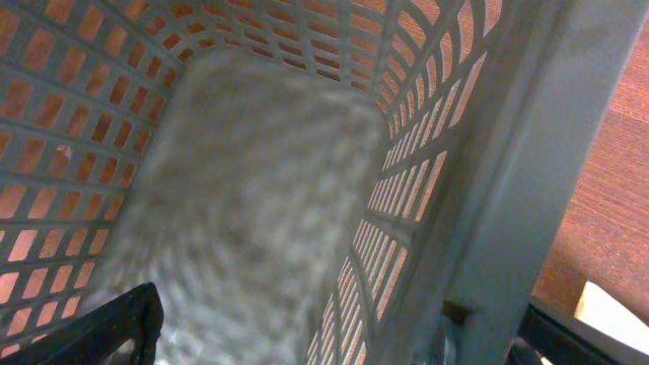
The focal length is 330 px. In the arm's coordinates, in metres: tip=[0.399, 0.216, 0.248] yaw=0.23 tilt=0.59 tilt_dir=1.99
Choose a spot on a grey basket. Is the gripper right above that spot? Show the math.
Grey basket: pixel (355, 41)
Spot straight below the gripper: (351, 249)
Gap right in the image ≈ 0.006 m
Gap up in the image ≈ 0.150 m
Image right, in the arm's axes = (cos(yaw), sin(yaw)) = (cos(0.23), sin(0.23)) = (0.974, 0.228)
Image up, in the arm's axes = (-sin(yaw), cos(yaw)) = (-0.228, 0.974)
Move = gap right × image right + gap up × image up = 0.006 × (0.974, 0.228) + 0.150 × (-0.228, 0.974) = (-0.028, 0.147) m
Target = tip + move = (0.399, 0.216) + (-0.028, 0.147) = (0.371, 0.363) m
Distance to move = √((-0.028)² + 0.147²) = 0.150 m
Lined up (within 0.02 m)? 0.150 ≥ 0.02, so no
